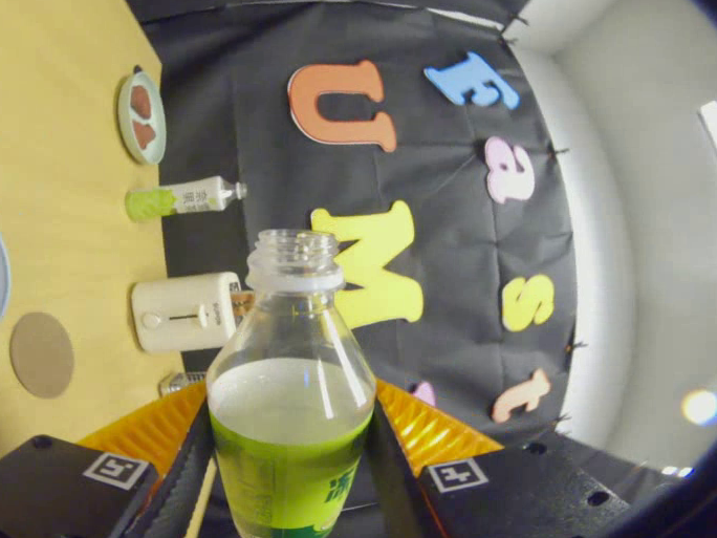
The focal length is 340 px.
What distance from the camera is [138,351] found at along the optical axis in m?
0.493

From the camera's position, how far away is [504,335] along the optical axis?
3.296ft

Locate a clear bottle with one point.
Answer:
[290, 356]

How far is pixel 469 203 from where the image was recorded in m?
0.943

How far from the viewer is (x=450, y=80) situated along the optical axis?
0.920 metres

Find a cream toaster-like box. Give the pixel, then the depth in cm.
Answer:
(182, 314), 46.2 cm

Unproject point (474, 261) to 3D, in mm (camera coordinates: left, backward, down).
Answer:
(-342, -952, -20)

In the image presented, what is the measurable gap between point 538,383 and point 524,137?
1010 mm

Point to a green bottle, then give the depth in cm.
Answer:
(189, 199), 50.0 cm

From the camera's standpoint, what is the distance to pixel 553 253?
104.8 cm

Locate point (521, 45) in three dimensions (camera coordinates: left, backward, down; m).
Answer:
(-0.834, -1.070, -1.125)

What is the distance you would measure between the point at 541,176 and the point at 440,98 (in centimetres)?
48.3

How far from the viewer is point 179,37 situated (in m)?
0.630

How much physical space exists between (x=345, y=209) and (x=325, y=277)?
2.426 feet

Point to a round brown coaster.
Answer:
(41,354)

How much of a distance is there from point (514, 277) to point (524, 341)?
10.58 inches

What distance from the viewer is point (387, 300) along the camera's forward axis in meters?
0.882

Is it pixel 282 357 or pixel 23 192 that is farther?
pixel 23 192

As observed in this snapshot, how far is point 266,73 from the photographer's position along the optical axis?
73.1 centimetres

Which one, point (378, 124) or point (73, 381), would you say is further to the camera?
point (378, 124)

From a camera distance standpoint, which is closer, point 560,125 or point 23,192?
point 23,192
